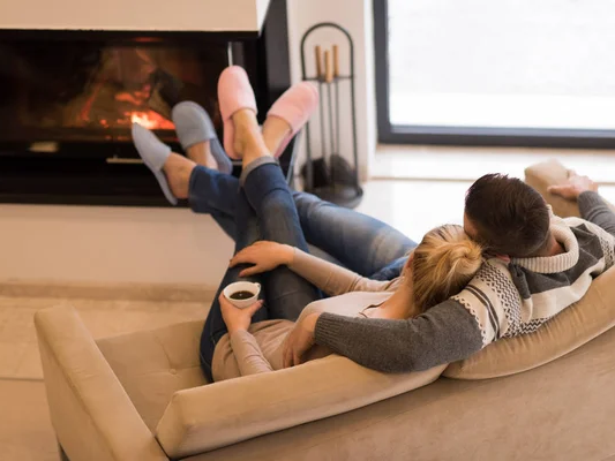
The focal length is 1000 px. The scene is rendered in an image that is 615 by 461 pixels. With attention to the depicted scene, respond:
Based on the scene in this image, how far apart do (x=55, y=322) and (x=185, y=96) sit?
1366 mm

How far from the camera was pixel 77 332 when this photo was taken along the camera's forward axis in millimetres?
2104

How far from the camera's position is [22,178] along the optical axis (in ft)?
10.8

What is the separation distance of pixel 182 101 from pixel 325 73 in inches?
22.8

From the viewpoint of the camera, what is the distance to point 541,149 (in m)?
4.04

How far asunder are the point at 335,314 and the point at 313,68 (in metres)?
1.88

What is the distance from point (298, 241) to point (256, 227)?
148mm

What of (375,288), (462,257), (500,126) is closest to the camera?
(462,257)

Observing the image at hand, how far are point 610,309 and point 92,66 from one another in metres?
2.04

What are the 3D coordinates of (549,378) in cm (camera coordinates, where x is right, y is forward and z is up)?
(47, 195, -29)

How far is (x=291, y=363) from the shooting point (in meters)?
2.02

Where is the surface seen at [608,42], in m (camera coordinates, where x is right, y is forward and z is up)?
(1.19, 3.93, 0.75)

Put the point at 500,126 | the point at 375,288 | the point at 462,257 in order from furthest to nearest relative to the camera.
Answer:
the point at 500,126, the point at 375,288, the point at 462,257

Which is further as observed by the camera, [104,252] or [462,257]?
[104,252]

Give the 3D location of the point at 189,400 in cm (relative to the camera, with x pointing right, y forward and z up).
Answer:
(-20, 170, -29)

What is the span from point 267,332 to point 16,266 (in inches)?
53.7

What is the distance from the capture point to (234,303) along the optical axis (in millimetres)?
2277

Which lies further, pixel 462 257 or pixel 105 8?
pixel 105 8

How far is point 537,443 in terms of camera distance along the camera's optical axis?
79.7 inches

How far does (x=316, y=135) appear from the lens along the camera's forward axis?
3758 mm

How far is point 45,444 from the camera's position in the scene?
2658 millimetres

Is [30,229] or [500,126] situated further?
[500,126]

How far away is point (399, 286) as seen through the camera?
2.00 metres
